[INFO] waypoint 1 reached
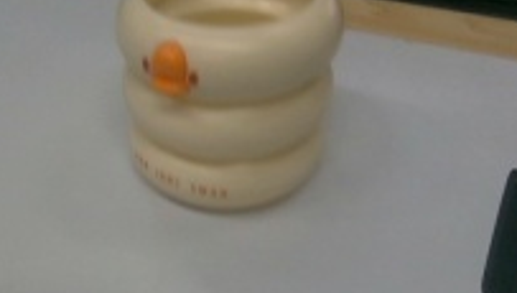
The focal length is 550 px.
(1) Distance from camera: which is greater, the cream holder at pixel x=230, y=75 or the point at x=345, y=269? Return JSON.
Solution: {"estimate": "point at x=345, y=269"}
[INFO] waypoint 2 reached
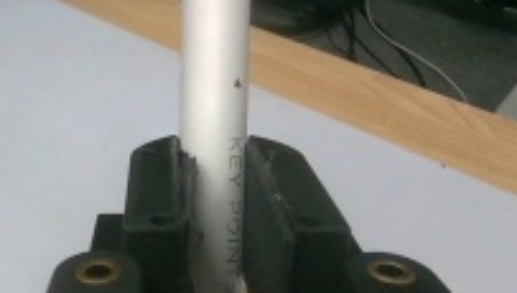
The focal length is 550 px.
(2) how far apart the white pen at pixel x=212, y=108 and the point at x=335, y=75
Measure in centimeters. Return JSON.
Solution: {"estimate_cm": 37.2}
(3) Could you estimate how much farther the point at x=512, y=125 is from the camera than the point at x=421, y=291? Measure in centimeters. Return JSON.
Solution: {"estimate_cm": 34.5}
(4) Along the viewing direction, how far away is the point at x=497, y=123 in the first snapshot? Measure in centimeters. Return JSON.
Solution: {"estimate_cm": 35.1}
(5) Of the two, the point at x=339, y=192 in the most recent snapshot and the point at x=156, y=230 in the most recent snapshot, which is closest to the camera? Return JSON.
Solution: {"estimate": "point at x=156, y=230 in the most recent snapshot"}
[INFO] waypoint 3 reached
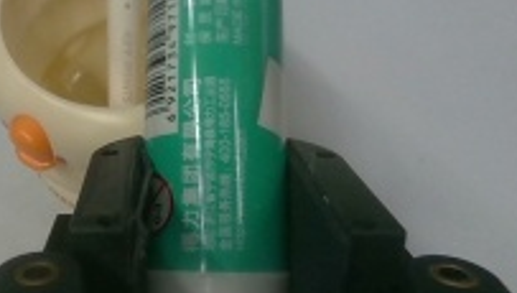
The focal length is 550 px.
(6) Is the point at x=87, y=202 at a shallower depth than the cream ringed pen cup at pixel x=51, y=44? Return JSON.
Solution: {"estimate": true}
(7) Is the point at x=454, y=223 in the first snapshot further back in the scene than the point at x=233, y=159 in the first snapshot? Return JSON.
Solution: {"estimate": true}
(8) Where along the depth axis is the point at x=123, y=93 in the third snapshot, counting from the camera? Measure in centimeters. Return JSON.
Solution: {"estimate_cm": 16.0}
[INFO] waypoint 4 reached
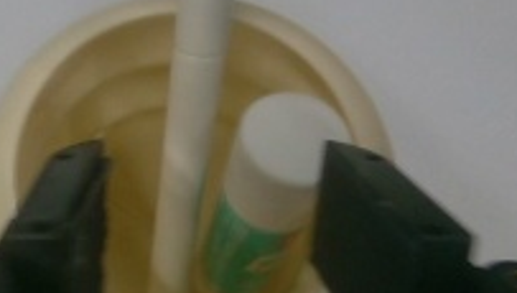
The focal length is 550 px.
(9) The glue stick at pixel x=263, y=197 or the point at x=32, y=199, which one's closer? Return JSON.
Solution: {"estimate": "point at x=32, y=199"}
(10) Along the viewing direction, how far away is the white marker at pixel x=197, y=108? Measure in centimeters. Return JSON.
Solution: {"estimate_cm": 11.7}
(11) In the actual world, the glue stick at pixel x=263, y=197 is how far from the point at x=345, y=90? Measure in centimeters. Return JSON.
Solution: {"estimate_cm": 4.3}
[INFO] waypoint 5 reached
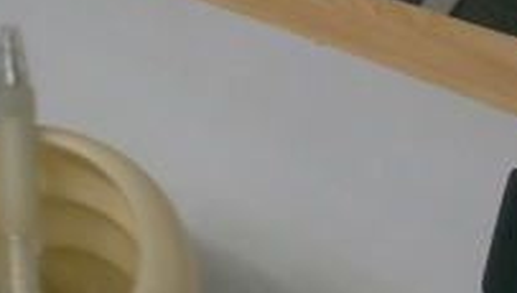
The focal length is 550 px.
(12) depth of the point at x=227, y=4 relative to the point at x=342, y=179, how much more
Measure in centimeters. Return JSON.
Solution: {"estimate_cm": 12.2}
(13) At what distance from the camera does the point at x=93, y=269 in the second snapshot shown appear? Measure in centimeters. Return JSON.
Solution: {"estimate_cm": 6.7}
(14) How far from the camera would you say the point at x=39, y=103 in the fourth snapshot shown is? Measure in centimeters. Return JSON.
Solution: {"estimate_cm": 12.6}
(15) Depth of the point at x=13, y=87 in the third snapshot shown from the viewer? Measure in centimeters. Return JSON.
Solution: {"estimate_cm": 16.0}
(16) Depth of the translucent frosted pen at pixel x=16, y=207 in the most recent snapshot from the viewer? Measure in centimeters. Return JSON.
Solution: {"estimate_cm": 13.7}
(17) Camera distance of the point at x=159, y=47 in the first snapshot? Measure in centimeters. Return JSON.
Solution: {"estimate_cm": 22.1}
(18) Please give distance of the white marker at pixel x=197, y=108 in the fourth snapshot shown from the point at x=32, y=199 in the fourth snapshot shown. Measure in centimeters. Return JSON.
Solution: {"estimate_cm": 4.5}
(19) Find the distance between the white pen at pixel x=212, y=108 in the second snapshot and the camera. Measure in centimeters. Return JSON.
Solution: {"estimate_cm": 8.6}
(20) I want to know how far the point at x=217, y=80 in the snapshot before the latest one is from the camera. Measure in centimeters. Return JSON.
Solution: {"estimate_cm": 11.5}
